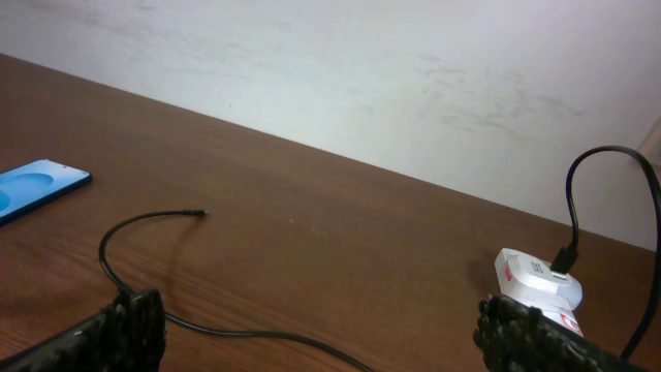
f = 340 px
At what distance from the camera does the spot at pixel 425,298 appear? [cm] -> 35.8 cm
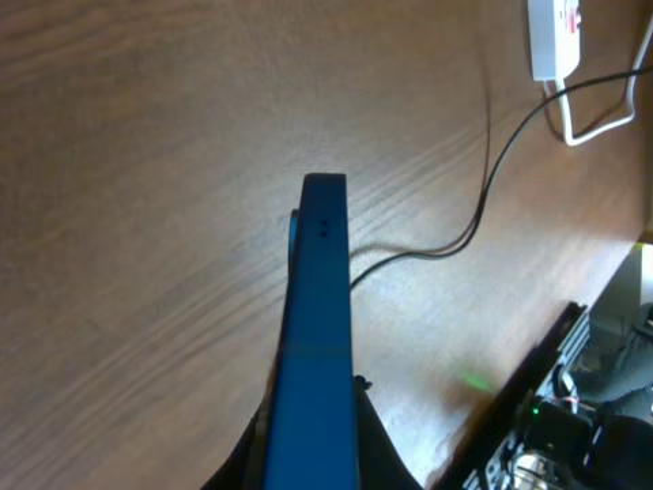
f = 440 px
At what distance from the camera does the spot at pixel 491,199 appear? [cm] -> 43.7 cm
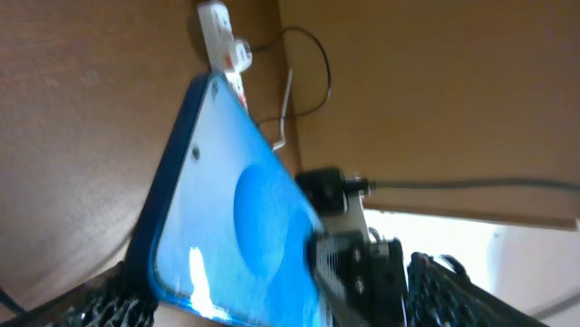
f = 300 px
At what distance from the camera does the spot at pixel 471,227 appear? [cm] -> 270.5 cm
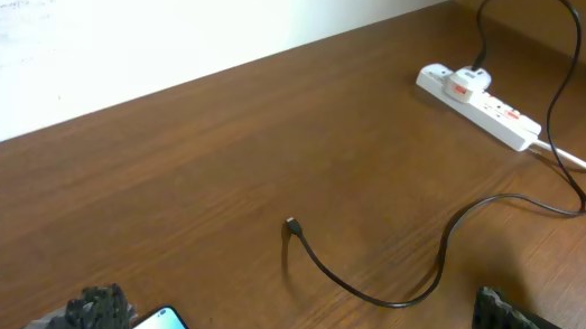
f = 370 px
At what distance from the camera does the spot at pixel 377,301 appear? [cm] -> 34.3 cm
